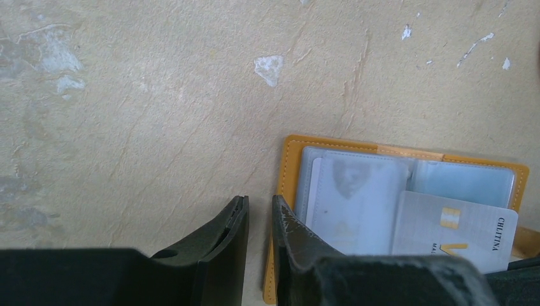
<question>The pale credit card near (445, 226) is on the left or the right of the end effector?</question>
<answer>right</answer>
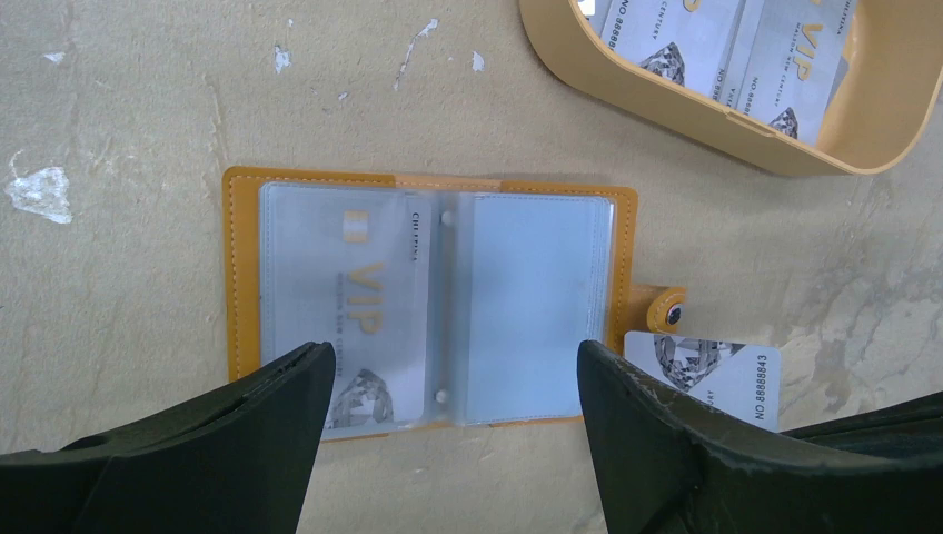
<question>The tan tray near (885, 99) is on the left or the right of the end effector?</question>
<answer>right</answer>
